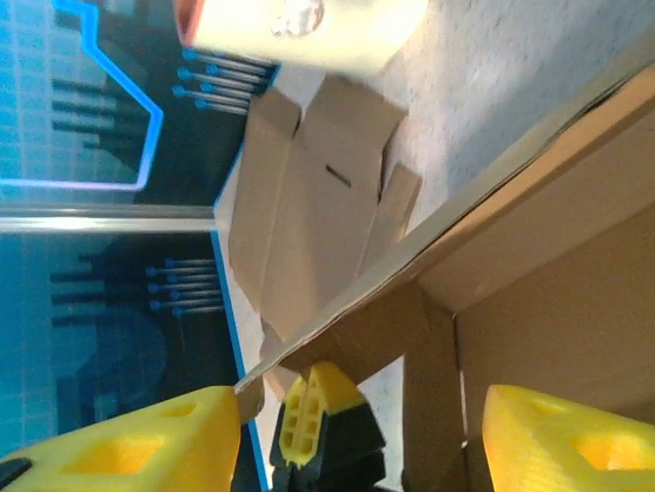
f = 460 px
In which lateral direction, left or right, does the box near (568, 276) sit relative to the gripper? right
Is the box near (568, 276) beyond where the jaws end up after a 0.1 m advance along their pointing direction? yes
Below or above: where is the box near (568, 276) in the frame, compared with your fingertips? above
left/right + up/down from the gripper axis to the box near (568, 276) right 0.138 m; down 0.083 m
